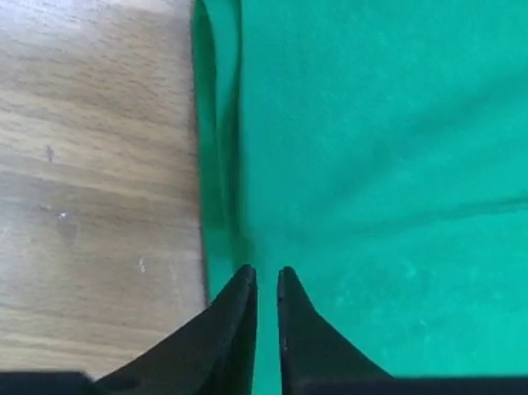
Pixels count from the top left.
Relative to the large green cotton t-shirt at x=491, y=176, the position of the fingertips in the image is lower.
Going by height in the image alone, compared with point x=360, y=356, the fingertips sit higher.
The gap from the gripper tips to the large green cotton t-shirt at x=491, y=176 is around 4.6 inches.
